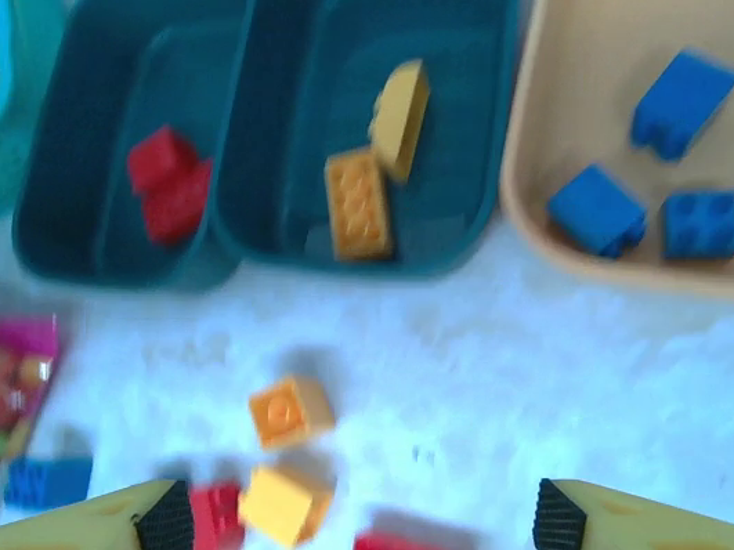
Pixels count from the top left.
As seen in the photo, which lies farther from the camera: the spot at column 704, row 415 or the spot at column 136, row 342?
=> spot at column 136, row 342
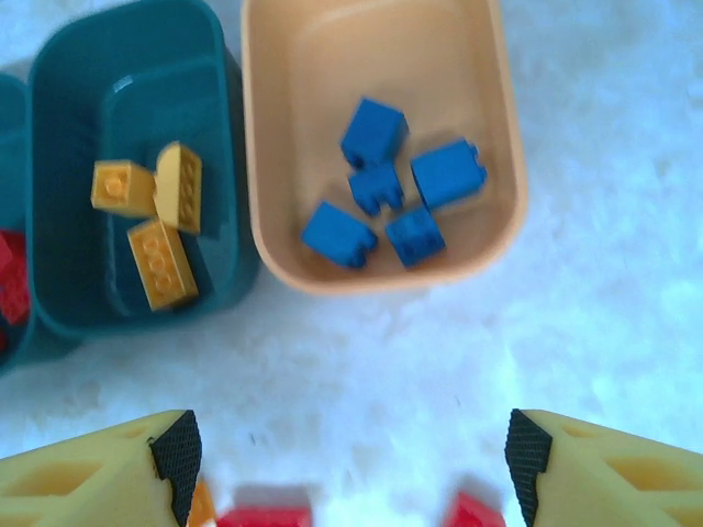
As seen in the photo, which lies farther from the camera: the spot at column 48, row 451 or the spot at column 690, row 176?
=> spot at column 690, row 176
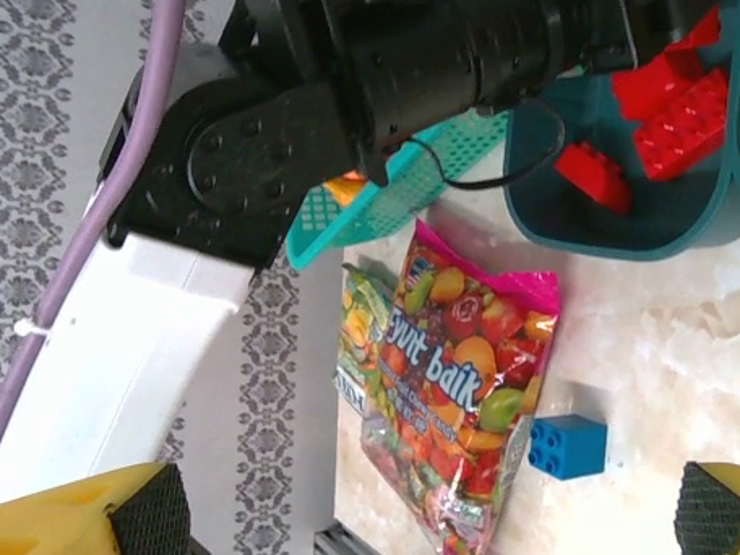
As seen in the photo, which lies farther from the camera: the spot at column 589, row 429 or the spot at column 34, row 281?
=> spot at column 34, row 281
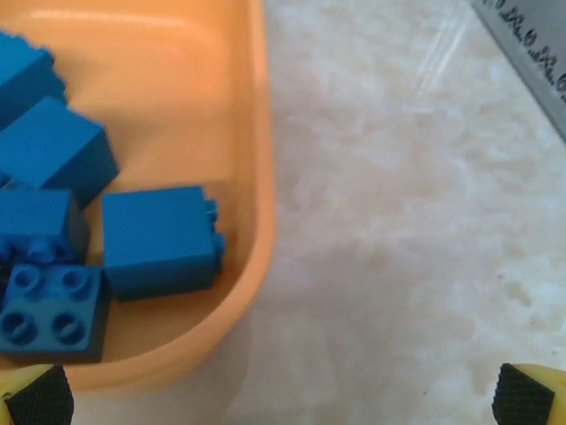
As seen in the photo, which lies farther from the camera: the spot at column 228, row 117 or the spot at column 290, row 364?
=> spot at column 228, row 117
